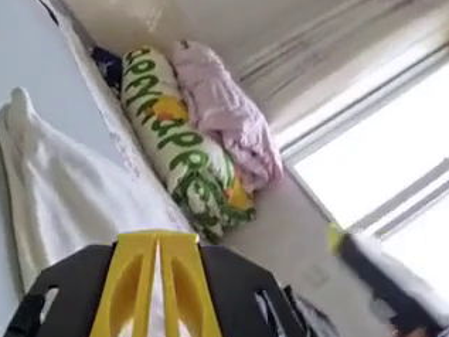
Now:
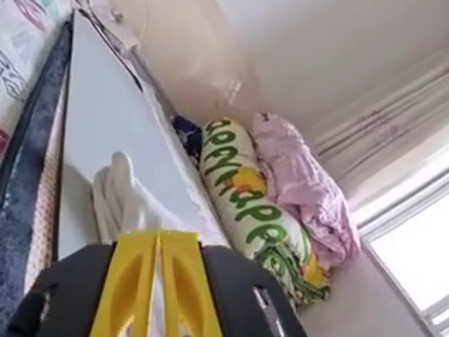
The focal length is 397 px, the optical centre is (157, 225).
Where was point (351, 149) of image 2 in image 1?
[273, 74]
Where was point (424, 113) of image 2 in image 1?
[345, 39]
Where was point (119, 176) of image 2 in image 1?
[18, 109]
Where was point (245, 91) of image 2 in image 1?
[165, 19]
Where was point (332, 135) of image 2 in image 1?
[253, 60]
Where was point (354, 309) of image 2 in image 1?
[279, 229]
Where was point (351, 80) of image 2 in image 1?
[273, 6]
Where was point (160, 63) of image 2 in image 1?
out of view
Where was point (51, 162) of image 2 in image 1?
out of view
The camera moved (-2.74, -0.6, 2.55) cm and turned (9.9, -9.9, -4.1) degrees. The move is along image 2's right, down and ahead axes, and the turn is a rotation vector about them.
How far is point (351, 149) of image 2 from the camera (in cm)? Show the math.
Same point in image 1: (273, 74)
Lens distortion: too large to triangulate
Depth: about 251.8 cm
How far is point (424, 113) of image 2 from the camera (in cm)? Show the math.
Same point in image 1: (345, 39)
Lens distortion: too large to triangulate
Depth: about 229.3 cm
